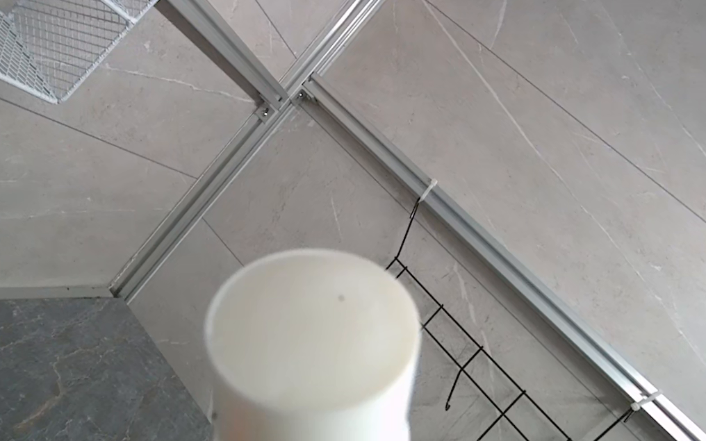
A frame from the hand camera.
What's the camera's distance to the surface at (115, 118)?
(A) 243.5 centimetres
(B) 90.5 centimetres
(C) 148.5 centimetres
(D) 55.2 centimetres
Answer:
D
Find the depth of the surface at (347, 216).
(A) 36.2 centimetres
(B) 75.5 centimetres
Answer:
B
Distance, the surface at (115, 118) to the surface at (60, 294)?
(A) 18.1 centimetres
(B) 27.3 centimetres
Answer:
B
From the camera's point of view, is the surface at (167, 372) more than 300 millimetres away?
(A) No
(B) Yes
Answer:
B
